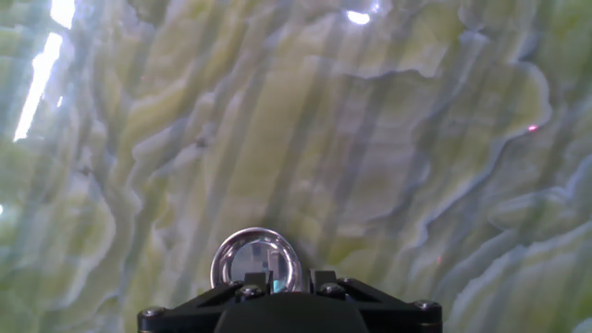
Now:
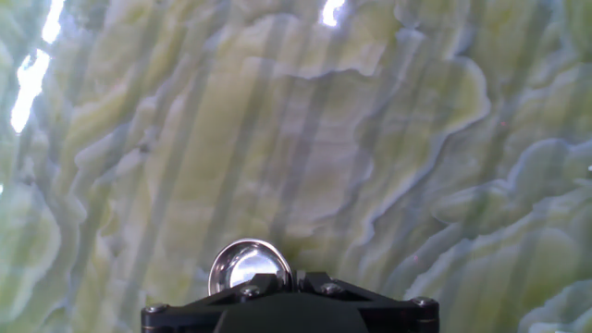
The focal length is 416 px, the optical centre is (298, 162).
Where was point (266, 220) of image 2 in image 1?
[319, 219]
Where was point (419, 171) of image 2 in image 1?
[476, 176]
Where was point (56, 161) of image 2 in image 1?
[114, 152]
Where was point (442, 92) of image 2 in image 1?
[504, 97]
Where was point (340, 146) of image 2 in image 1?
[397, 148]
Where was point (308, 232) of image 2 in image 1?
[360, 233]
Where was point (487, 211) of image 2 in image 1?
[544, 218]
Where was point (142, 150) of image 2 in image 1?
[200, 144]
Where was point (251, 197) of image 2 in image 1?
[304, 195]
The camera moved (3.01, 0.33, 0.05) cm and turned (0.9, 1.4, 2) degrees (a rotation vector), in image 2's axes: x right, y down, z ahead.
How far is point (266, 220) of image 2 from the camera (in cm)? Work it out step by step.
Same point in image 1: (319, 219)
Lens distortion: small
Without the rotation = (319, 219) rotated by (-0.9, -1.4, -2) degrees = (311, 225)
Disparity in x = 311 - 266 = 45 px
Pixels from centre = 311 - 298 = 13 px
Depth = (focal length * move right - pixels from centre * move ahead) / disparity = (416 * 3.01 - 13 * 0.05) / 45 = (1252.16 - 0.65) / 45 = 1251.51 / 45 = 27.8 cm
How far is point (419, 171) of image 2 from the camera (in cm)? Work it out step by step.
Same point in image 1: (476, 176)
Lens distortion: small
Without the rotation = (476, 176) rotated by (-0.9, -1.4, -2) degrees = (465, 176)
Disparity in x = 465 - 419 = 46 px
Pixels from centre = 465 - 298 = 167 px
Depth = (focal length * move right - pixels from centre * move ahead) / disparity = (416 * 3.01 - 167 * 0.05) / 46 = (1252.16 - 8.35) / 46 = 1243.81 / 46 = 27.0 cm
